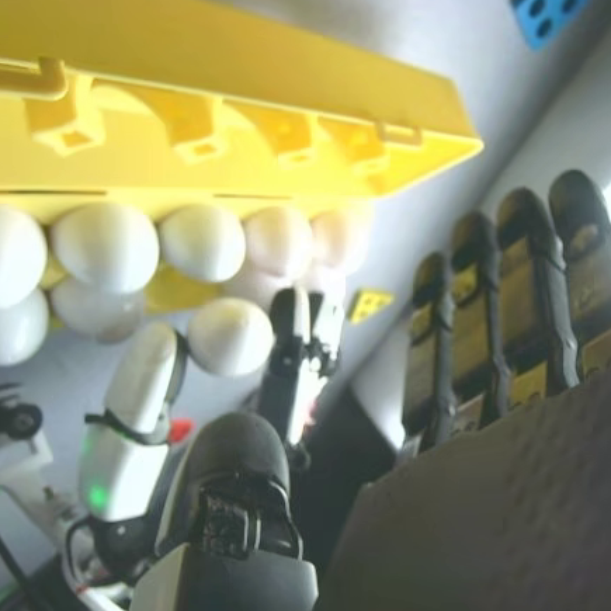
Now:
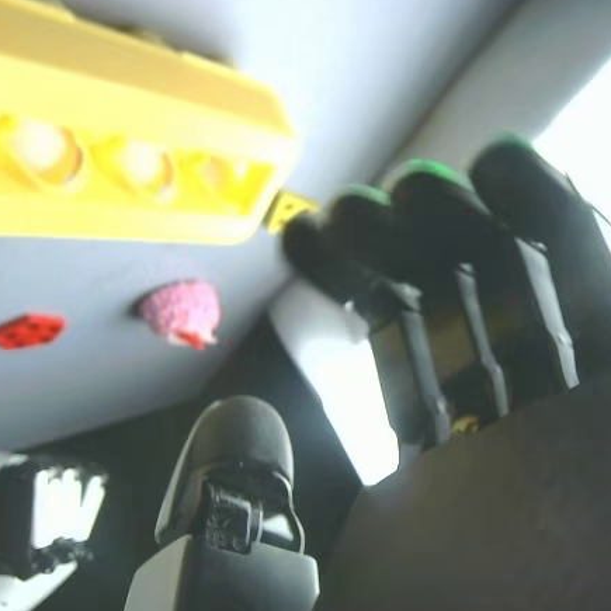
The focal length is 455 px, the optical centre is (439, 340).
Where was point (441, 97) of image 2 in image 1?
[490, 194]
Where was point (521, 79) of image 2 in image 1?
[560, 173]
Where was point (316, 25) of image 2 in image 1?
hidden
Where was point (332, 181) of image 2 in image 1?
[403, 277]
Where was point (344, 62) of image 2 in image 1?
[410, 192]
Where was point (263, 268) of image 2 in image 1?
[348, 354]
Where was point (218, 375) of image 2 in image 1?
[311, 447]
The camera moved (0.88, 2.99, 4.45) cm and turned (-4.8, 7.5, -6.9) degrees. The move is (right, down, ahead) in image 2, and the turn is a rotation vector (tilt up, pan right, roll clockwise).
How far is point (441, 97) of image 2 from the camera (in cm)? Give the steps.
Match in image 1: (490, 194)
Lens distortion: small
Without the rotation = (490, 194) rotated by (4.8, -7.5, 6.9) degrees = (451, 156)
Disparity in y = 156 - 97 = 59 px
Pixels from centre = 156 - 340 = -184 px
Depth = (focal length × move down - pixels from centre × move ahead) / disparity = (455 × 2.99 - (-184) × 4.45) / 59 = (1360.45 - (-818.8)) / 59 = 2179.25 / 59 = 36.9 cm
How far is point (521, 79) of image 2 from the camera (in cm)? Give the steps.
Match in image 1: (560, 173)
Lens distortion: small
Without the rotation = (560, 173) rotated by (4.8, -7.5, 6.9) degrees = (522, 146)
Disparity in y = 146 - 79 = 67 px
Pixels from centre = 146 - 340 = -194 px
Depth = (focal length × move down - pixels from centre × move ahead) / disparity = (455 × 2.99 - (-194) × 4.45) / 67 = (1360.45 - (-863.3)) / 67 = 2223.75 / 67 = 33.2 cm
